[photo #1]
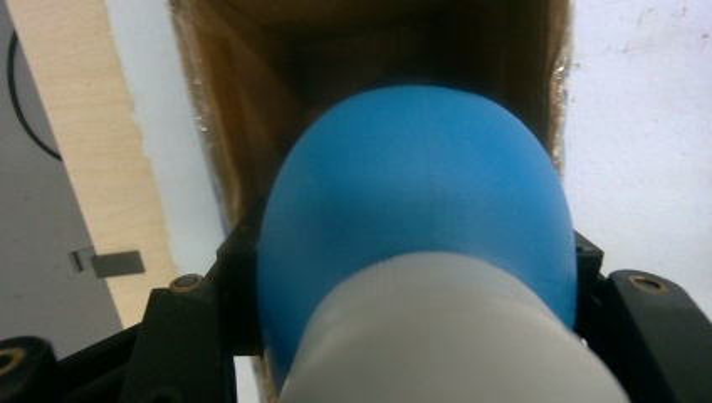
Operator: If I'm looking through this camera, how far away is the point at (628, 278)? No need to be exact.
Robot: 3 inches
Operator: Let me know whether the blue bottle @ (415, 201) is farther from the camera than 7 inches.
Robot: no
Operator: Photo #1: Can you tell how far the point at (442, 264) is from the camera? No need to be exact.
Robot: 3 inches
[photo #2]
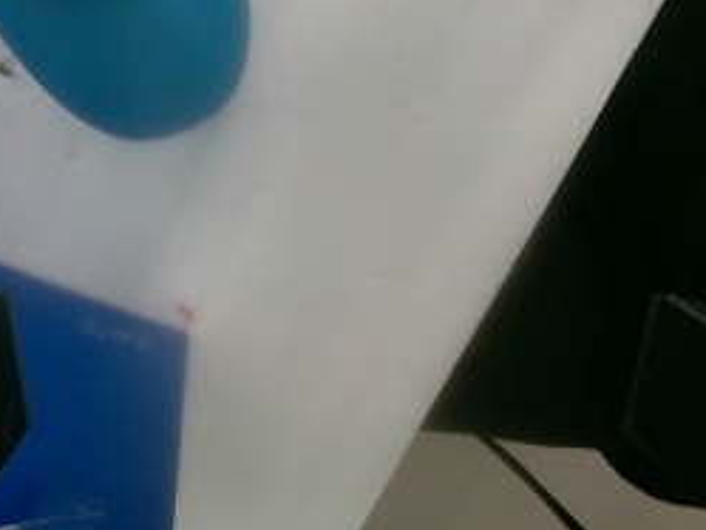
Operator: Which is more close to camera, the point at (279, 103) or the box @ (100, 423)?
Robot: the box @ (100, 423)
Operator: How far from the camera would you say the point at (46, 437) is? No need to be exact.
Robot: 7 inches
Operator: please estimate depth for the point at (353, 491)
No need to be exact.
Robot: 14 inches
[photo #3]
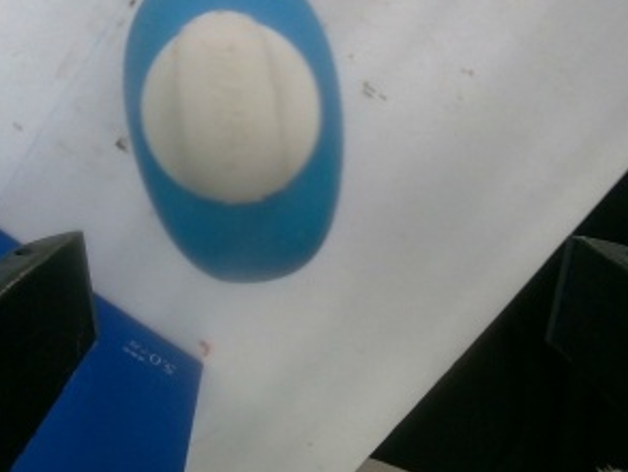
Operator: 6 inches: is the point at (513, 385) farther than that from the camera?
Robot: yes
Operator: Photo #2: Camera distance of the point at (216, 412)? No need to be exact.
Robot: 12 inches
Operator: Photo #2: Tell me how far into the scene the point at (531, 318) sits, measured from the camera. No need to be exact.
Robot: 13 inches
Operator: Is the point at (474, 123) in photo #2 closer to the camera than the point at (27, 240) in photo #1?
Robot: yes
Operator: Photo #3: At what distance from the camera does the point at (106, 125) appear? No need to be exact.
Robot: 10 inches
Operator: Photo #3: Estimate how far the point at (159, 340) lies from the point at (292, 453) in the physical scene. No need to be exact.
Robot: 5 inches
